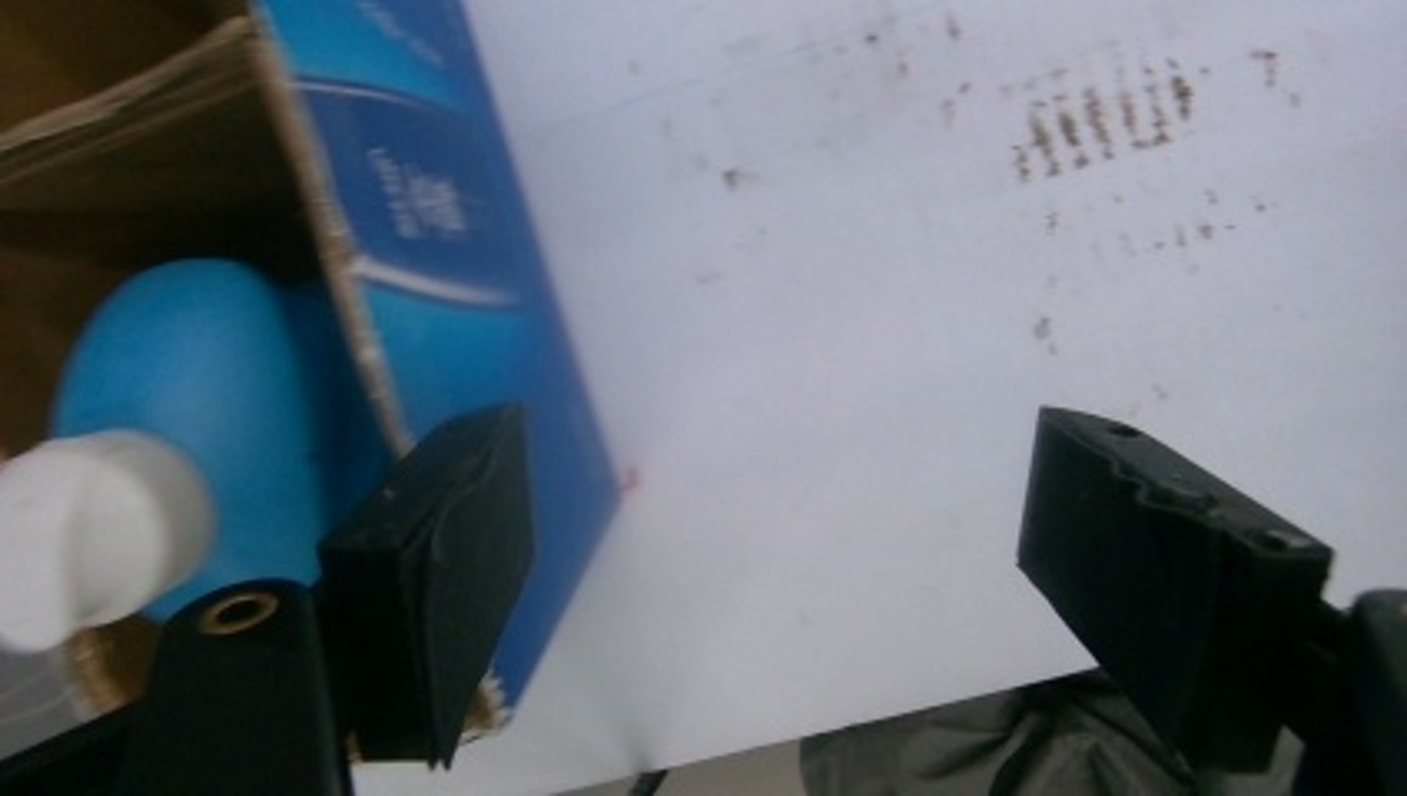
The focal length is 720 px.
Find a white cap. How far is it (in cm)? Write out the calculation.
Position in the image: (104, 492)
Edges: (107, 432), (107, 621)
Size in the image = 621 - 432 = 189 px
Actual size: about 3.3 cm
Distance = focal length * actual size / size in the image = 720 * 3.3 / 189 = 12.6 cm
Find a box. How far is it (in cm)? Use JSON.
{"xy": [247, 154], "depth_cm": 19.3}
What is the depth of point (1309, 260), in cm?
29.5
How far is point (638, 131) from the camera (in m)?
0.291
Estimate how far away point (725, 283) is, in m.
0.302
